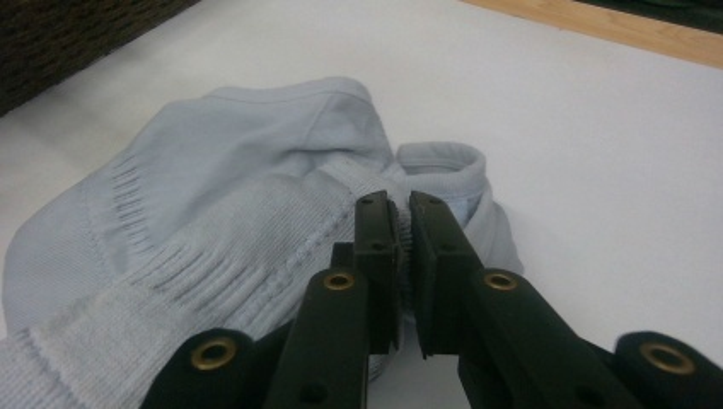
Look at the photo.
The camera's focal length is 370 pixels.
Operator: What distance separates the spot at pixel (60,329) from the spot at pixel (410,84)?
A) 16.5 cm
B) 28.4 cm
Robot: B
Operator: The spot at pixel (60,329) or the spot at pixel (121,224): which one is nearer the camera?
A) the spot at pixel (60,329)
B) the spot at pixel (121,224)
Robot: A
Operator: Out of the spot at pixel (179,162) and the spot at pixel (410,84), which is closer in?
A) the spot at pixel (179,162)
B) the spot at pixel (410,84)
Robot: A
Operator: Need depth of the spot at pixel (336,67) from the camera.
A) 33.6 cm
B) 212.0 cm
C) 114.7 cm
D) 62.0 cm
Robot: A
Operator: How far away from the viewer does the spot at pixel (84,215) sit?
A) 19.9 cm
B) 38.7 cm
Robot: A
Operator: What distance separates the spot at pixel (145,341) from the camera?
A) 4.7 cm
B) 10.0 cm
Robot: B
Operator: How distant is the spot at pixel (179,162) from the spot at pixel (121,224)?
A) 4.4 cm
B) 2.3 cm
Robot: A
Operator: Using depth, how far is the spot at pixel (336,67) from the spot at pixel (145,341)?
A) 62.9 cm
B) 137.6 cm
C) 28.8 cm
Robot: C
